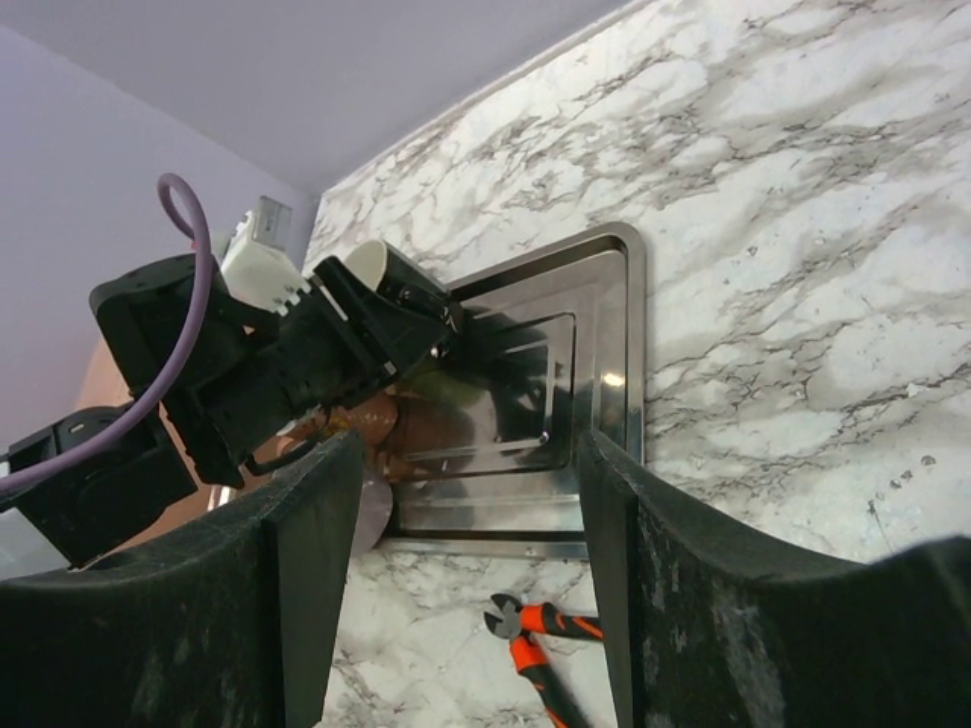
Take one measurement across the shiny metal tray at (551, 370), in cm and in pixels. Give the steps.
Real size ≈ 25.3 cm
Opposite edges: (510, 556), (524, 257)
Size in the image = √((524 - 510)² + (556 - 257)²) = 299 px
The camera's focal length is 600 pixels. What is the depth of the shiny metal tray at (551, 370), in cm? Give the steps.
Distance from the camera = focal length · real size / size in the image = 600 · 25.3 / 299 = 50.8 cm
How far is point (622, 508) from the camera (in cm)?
9.6
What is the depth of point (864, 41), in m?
0.388
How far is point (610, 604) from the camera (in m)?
0.107
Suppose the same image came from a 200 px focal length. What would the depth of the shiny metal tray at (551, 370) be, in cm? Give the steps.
Distance from the camera = focal length · real size / size in the image = 200 · 25.3 / 299 = 16.9 cm
